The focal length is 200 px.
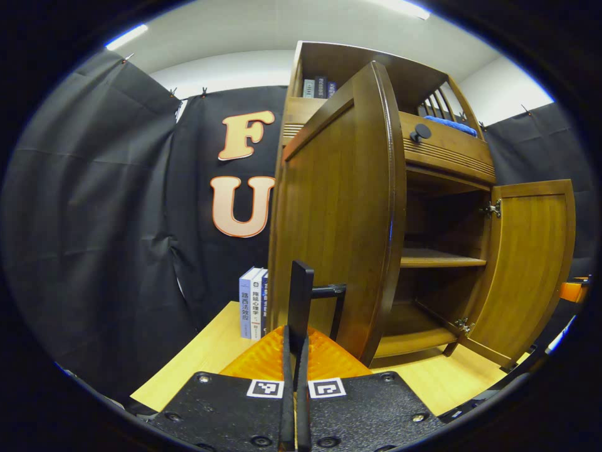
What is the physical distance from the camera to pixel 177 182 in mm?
898

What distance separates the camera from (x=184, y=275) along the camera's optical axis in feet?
3.039

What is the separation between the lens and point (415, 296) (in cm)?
74.3

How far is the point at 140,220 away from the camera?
0.710 metres

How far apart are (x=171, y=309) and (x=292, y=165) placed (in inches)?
40.37

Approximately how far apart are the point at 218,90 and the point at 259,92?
317 millimetres

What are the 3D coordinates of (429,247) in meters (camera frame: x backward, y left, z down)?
(-0.683, -0.514, 0.093)

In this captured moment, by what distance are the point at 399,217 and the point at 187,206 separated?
3.469 ft

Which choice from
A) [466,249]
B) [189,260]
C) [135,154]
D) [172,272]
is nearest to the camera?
[466,249]

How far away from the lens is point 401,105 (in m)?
0.726

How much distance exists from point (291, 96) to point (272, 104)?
683 mm

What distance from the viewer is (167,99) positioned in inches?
30.22

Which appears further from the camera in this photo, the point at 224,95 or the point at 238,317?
the point at 224,95

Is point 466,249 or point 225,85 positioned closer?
point 466,249

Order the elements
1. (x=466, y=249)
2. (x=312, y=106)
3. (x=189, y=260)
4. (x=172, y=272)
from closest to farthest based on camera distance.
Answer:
(x=312, y=106) < (x=466, y=249) < (x=172, y=272) < (x=189, y=260)

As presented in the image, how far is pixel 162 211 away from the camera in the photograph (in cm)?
84.5

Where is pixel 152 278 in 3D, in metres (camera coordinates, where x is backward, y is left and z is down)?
(-0.747, 0.721, 0.285)

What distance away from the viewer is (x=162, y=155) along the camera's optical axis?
822mm

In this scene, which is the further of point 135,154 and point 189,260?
point 189,260

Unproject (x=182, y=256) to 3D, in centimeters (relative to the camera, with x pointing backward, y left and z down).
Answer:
(-92.9, 63.0, 18.2)

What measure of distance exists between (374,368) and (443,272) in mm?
441

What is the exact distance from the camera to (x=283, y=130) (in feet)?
1.201

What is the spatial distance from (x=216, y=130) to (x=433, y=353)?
4.927 ft
